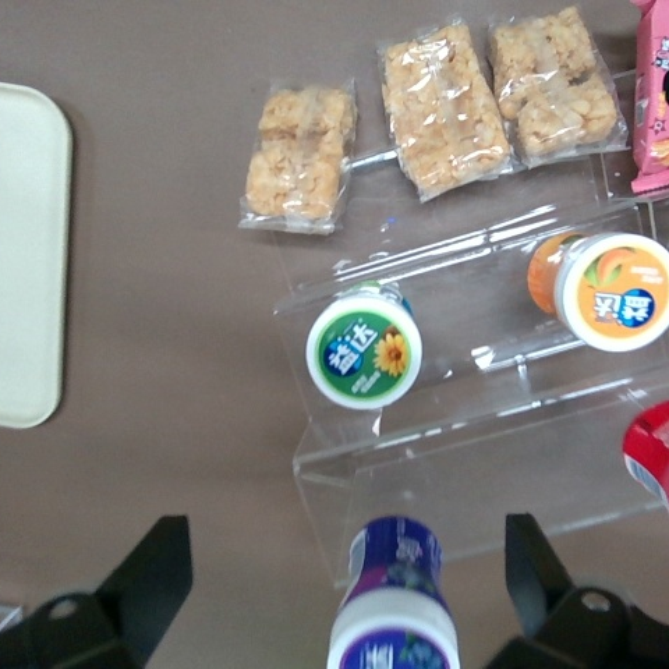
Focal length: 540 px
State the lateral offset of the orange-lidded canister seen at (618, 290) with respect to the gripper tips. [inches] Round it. right: 5 inches
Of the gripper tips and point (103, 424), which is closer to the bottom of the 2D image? the gripper tips
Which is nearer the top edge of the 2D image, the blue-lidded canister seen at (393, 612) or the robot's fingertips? the robot's fingertips
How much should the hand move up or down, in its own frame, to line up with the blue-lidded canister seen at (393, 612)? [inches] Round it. down: 3 inches
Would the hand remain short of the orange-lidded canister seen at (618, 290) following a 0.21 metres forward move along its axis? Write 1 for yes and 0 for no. 0
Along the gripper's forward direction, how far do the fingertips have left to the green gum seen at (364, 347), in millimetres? 106 millimetres
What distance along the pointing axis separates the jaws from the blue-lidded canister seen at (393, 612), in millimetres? 57 millimetres
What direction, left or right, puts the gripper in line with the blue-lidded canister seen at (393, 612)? right
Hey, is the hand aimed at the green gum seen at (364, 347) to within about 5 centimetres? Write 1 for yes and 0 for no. 1
